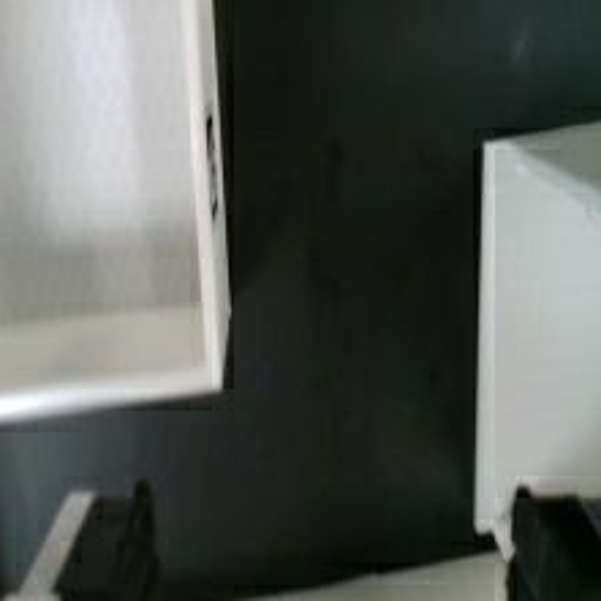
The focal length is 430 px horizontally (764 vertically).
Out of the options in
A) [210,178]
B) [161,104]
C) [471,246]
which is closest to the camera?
[210,178]

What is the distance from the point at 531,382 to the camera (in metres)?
0.21

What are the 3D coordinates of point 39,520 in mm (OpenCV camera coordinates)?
(-125, 59, 208)

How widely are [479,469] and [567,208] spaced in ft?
0.27

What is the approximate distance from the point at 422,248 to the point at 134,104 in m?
0.13

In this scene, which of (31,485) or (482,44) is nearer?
(482,44)

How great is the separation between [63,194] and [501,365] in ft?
0.67

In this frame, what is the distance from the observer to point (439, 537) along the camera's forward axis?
22.6 centimetres

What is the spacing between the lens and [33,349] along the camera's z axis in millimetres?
172

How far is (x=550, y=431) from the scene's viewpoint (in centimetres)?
21.9

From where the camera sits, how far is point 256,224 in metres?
0.19

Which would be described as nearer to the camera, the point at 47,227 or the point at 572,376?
the point at 47,227

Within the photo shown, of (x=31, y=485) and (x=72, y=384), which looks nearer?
(x=72, y=384)

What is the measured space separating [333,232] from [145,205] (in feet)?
0.27

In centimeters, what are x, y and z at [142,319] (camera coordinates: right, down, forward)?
(-6.7, 0.5, 18.5)

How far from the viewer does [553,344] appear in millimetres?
210

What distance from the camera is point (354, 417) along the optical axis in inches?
8.27

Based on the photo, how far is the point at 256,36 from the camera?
175 mm

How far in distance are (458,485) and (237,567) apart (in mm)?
115

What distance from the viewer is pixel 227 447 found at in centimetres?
20.8

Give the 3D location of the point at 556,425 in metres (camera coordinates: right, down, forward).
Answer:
(0.130, 0.036, 0.219)

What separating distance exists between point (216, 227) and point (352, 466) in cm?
10.1

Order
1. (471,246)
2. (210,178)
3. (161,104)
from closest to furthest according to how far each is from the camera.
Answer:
1. (210,178)
2. (161,104)
3. (471,246)
